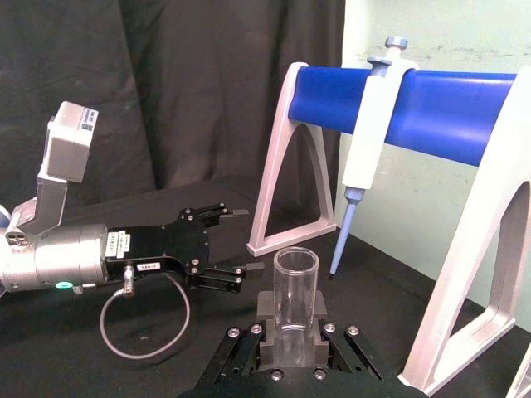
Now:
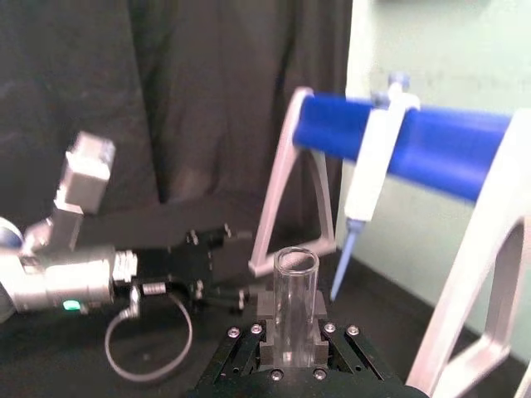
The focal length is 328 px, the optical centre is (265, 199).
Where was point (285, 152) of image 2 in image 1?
[281, 127]
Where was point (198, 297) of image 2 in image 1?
[194, 272]
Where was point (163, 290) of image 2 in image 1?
[157, 268]
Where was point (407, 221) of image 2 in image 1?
[408, 202]
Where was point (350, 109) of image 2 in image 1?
[346, 79]
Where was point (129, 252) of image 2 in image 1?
[122, 231]
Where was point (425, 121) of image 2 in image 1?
[424, 83]
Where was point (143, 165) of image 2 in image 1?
[138, 150]
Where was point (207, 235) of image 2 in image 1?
[202, 213]
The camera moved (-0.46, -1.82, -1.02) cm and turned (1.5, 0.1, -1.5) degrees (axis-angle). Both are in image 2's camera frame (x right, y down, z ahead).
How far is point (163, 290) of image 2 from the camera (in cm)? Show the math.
Match in image 1: (157, 268)
Lens distortion: small
Without the rotation = (157, 268) rotated by (-1.5, -0.1, 1.5) degrees = (154, 274)
Shift in y = 274 - 290 = -16 px
Pixels from centre = 274 - 199 = 75 px
Depth = (focal length · move down - pixels from centre · move ahead) / shift = (328 · (-1.82) - 75 · (-1.02)) / (-16) = (-596.96 - (-76.5)) / (-16) = -520.46 / (-16) = 32.5 cm
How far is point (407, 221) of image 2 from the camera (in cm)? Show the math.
Match in image 1: (408, 202)
Lens distortion: small
Without the rotation = (408, 202) rotated by (-1.5, -0.1, 1.5) degrees = (407, 214)
Shift in y = 214 - 221 = -7 px, too small to triangulate
Depth by eye ≈ 79.4 cm
